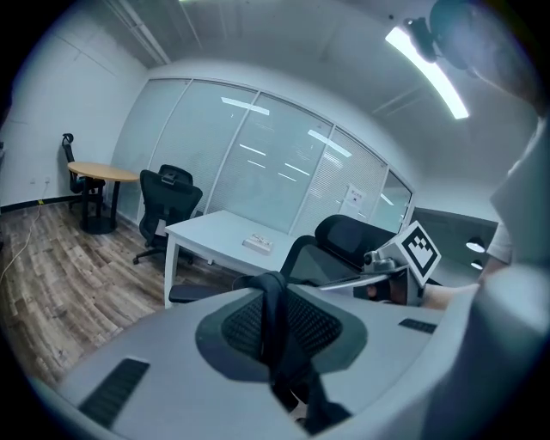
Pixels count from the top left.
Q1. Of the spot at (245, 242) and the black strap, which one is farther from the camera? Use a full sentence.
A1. Of the black strap and the spot at (245, 242), the more distant from the viewpoint is the spot at (245, 242).

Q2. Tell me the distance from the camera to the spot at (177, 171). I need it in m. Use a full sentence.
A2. The range from the camera to the spot at (177, 171) is 0.82 meters.

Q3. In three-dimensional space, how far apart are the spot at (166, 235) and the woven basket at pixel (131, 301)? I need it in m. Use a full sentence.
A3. I don't see any woven basket in this image.

